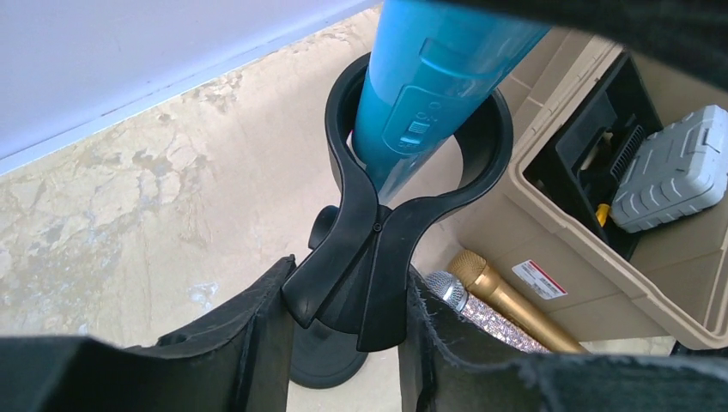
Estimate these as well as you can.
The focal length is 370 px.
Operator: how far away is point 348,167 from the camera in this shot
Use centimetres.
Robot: 13.2 cm
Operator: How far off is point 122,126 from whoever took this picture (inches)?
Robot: 18.2 in
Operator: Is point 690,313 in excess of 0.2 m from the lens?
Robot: Yes
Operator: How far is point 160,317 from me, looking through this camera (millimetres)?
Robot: 378 mm
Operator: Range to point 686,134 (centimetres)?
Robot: 49.7 cm
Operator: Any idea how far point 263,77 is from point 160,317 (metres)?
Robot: 0.353 m
